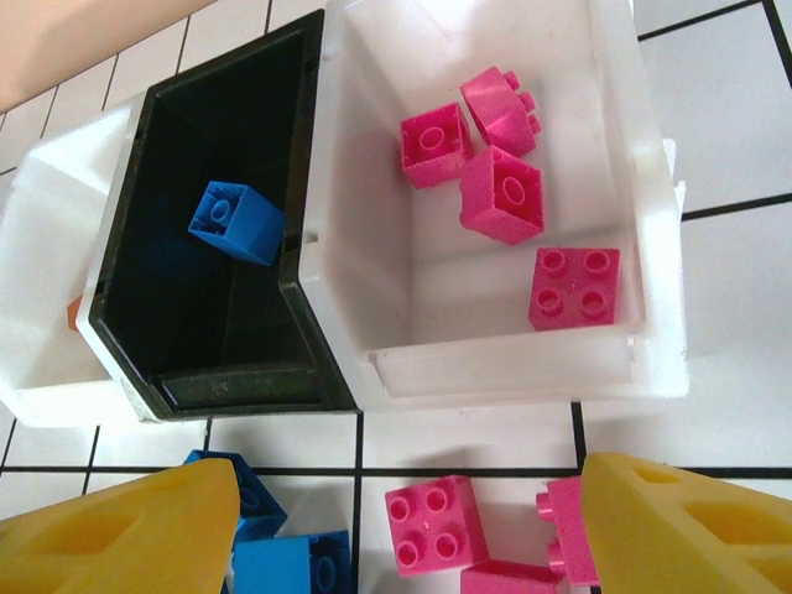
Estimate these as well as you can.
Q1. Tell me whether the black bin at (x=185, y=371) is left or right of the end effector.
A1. left

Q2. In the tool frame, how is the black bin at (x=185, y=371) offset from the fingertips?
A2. 10.5 cm left, 6.4 cm down, 12.9 cm forward

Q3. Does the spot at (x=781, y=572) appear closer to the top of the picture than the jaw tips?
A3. no

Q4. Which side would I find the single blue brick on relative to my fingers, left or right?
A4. left

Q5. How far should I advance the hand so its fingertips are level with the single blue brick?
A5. about 18.1 cm

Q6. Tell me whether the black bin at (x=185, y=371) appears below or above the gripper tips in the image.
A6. above

